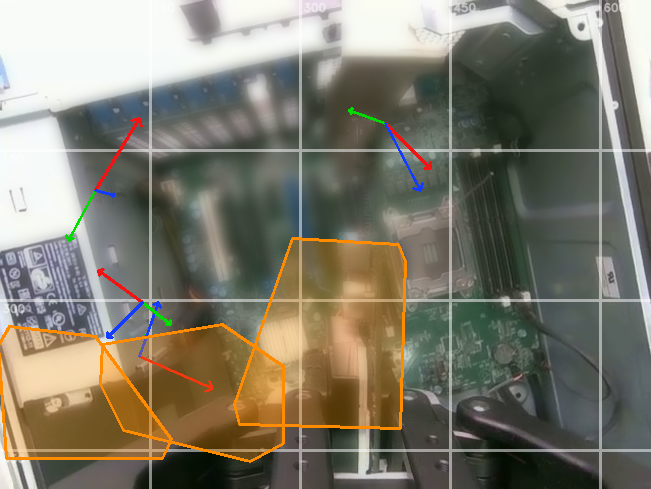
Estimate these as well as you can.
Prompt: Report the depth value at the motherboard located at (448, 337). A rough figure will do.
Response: 396 mm.

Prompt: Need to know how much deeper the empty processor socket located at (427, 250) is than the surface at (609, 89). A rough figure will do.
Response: 148 mm.

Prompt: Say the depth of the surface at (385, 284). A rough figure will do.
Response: 389 mm.

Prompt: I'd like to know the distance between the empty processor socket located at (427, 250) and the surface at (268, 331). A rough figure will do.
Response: 172 mm.

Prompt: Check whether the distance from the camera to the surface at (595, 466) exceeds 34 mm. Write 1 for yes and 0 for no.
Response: 1

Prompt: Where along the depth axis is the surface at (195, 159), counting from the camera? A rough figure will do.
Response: 381 mm.

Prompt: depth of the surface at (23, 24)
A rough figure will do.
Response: 379 mm.

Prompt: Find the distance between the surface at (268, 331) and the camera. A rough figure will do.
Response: 382 mm.

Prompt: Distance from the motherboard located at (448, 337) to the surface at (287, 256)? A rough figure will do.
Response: 178 mm.

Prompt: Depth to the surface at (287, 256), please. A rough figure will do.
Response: 386 mm.

